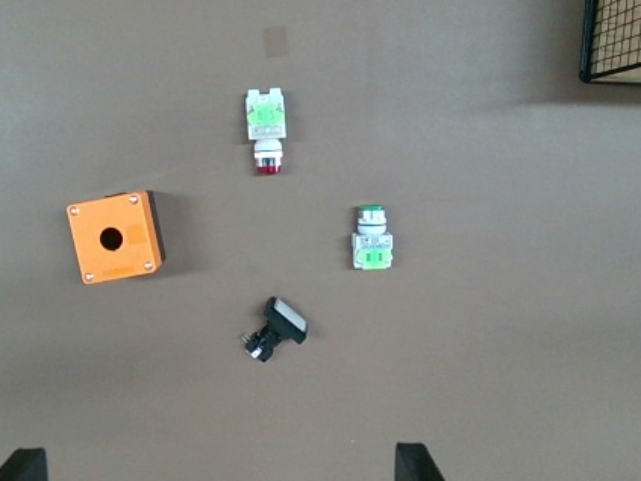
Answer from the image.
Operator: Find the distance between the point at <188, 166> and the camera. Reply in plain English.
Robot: 59.1 centimeters from the camera.
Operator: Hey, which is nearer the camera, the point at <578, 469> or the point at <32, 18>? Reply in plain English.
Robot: The point at <32, 18> is closest.
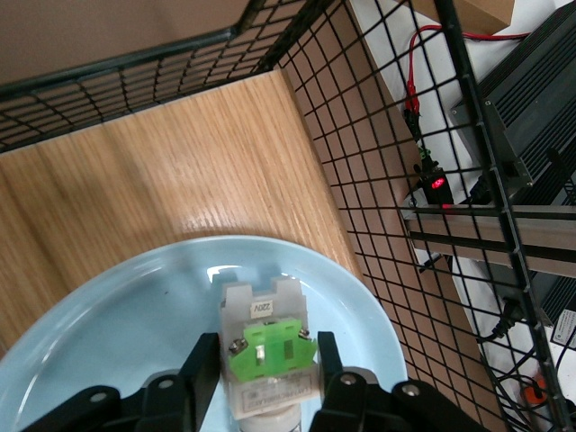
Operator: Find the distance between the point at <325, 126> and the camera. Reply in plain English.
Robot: 35.2 centimeters from the camera.
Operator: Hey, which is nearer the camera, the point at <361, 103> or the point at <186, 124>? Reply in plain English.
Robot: The point at <186, 124> is closest.
